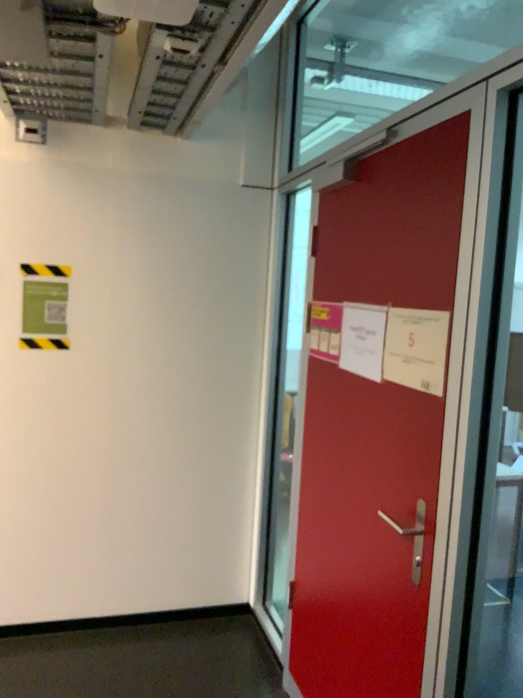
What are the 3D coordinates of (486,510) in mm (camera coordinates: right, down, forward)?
(540, 388, 1427)

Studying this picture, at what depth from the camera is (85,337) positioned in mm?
2668

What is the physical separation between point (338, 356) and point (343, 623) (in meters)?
0.88

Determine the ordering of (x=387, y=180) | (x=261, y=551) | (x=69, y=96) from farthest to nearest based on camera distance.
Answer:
1. (x=261, y=551)
2. (x=69, y=96)
3. (x=387, y=180)

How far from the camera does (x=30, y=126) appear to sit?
2485 mm

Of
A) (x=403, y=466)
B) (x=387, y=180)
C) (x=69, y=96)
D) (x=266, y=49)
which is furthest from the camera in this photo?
(x=266, y=49)

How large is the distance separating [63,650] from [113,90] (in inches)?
94.8

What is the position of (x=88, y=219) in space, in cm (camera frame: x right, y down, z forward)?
(-77, -57, 262)

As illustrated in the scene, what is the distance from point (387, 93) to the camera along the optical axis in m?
3.71

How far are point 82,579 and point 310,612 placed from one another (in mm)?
1161

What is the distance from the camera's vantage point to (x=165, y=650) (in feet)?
8.83

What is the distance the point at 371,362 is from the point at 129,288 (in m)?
1.33

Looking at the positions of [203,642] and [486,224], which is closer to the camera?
[486,224]

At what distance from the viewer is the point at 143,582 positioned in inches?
113

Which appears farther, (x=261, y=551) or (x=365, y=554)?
(x=261, y=551)

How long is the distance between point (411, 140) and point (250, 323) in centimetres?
143

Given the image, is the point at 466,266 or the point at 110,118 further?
the point at 110,118

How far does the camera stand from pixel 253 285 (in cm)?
287

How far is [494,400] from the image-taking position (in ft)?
4.47

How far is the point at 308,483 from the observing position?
7.57 ft

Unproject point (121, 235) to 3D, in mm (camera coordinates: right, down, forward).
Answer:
(-634, -511, 2668)

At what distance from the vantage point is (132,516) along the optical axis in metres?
2.82

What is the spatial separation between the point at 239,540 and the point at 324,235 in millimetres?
1640
